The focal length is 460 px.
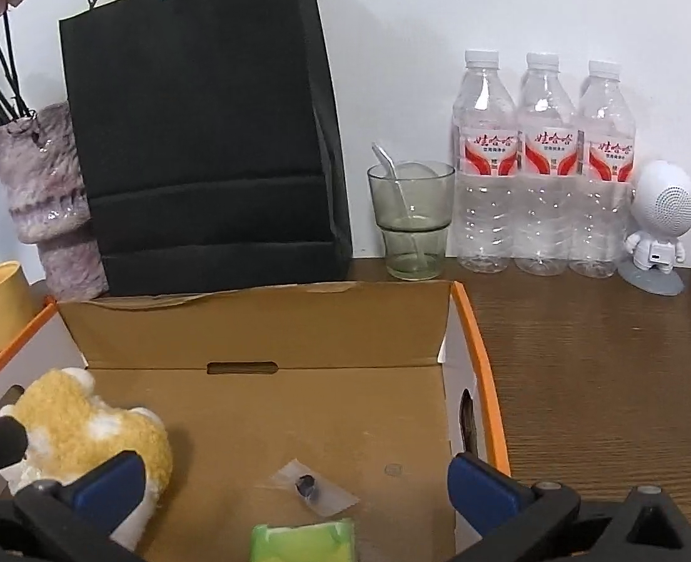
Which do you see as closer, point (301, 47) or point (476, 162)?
point (301, 47)

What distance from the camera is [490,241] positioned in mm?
468

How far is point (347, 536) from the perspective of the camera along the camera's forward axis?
19.8cm

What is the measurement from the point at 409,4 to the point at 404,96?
0.101 meters

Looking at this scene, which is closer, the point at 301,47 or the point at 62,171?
the point at 301,47

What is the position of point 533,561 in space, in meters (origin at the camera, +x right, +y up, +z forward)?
(0.034, -0.046, 0.065)

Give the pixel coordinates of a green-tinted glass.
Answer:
[412, 220]

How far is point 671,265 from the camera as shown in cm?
43.2

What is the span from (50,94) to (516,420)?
0.643 m

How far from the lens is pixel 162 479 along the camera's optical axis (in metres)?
0.228

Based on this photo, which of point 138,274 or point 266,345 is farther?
point 138,274

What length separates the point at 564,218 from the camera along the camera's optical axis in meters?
0.439

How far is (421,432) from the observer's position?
0.934ft

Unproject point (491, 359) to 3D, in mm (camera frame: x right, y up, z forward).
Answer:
(116, -59, 350)

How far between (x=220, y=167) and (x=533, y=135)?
0.293 metres

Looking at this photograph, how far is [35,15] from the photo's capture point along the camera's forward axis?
43.9cm

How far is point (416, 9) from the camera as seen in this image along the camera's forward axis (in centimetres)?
41.5

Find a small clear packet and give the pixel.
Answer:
(312, 486)

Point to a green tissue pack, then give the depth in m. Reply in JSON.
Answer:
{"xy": [299, 552], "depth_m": 0.190}

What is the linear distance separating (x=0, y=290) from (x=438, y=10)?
548 millimetres
